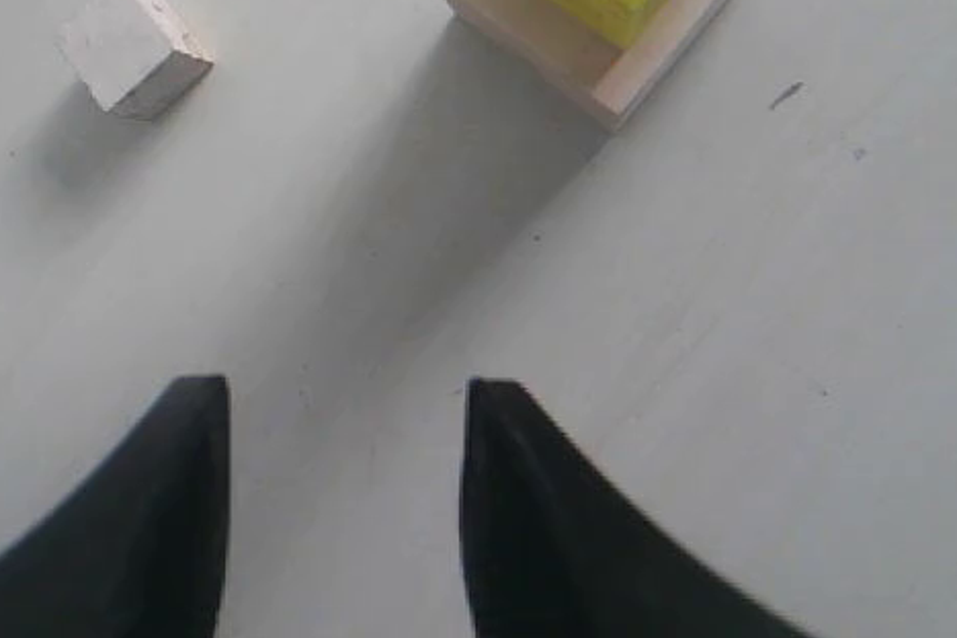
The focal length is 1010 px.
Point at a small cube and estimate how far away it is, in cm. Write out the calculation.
Pixel: (132, 50)
Opposite edges: (91, 3), (174, 102)
Apparent span = sqrt((174 - 91)^2 + (102 - 3)^2) = 129 px
True span ≈ 5.3 cm
Distance = focal length * true span / apparent span = 1010 * 5.3 / 129 = 41.5 cm
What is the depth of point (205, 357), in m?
0.425
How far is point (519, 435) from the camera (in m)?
0.101
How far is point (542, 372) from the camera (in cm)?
39.0
